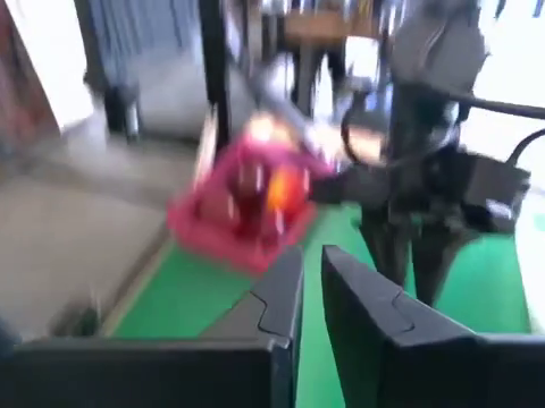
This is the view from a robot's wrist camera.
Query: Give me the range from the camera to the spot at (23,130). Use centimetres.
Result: It's about 214.7 cm away.
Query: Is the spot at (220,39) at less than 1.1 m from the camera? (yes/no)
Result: yes
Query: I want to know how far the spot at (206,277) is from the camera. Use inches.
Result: I'd say 20.8 in.
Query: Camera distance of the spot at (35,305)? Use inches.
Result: Depth: 55.2 in.
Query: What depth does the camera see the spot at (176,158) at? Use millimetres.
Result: Around 2169 mm.
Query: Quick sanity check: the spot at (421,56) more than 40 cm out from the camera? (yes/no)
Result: no
